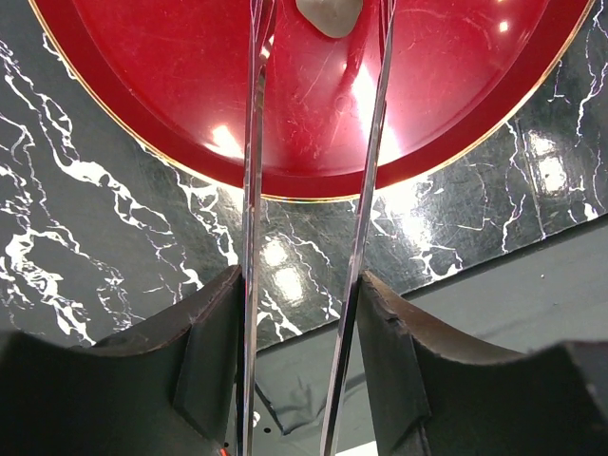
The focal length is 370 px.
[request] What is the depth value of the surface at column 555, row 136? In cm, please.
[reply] It's about 23.7 cm away.
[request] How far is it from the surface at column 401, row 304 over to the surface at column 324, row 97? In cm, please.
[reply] Estimated: 15.9 cm.
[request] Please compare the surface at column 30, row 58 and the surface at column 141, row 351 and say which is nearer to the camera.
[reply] Going with the surface at column 141, row 351.
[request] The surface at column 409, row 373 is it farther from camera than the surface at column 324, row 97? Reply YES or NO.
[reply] NO
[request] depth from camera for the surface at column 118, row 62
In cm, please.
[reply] The surface at column 118, row 62 sits about 21.9 cm away.
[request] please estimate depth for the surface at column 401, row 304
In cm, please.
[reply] I'd estimate 10.6 cm.
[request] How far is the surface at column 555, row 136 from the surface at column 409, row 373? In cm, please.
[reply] That's roughly 23.2 cm.
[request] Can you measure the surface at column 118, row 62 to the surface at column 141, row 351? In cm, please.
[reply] Somewhere around 21.8 cm.
